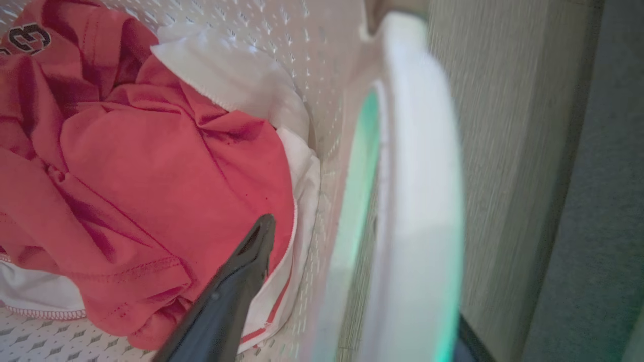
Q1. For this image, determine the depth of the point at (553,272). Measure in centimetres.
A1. The distance between the lens and the point at (553,272) is 16.3 centimeters.

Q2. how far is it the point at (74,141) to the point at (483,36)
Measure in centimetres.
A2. The segment joining the point at (74,141) and the point at (483,36) has a length of 28.5 centimeters.

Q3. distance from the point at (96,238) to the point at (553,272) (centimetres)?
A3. Going straight from the point at (96,238) to the point at (553,272) covers 28.1 centimeters.

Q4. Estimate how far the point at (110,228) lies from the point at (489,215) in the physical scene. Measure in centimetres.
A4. The actual distance between the point at (489,215) and the point at (110,228) is close to 25.2 centimeters.

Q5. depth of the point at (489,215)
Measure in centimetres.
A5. Relative to the camera, the point at (489,215) sits at a depth of 19.0 centimeters.

